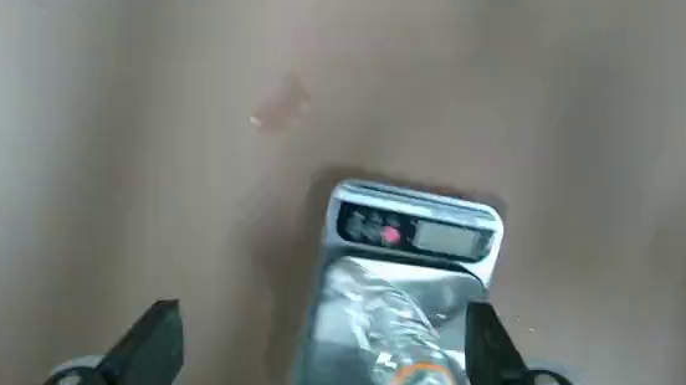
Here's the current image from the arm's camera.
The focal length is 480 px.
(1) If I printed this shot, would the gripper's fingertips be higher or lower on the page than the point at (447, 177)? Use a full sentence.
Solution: The gripper's fingertips are lower in the shot.
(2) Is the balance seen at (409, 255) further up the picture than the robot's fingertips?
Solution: Yes.
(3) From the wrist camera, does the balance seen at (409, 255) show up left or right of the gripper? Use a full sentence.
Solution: The side of the gripper that the balance seen at (409, 255) is on is the right.
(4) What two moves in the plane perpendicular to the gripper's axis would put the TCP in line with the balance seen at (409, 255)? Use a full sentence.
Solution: The sideways and vertical offset from the gripper's axis to the balance seen at (409, 255) is 5.1 centimeters right and 6.4 centimeters down.
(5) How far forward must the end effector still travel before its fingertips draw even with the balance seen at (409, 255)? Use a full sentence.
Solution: The gripper's remaining advance to be level with the balance seen at (409, 255) is 23.8 centimeters.
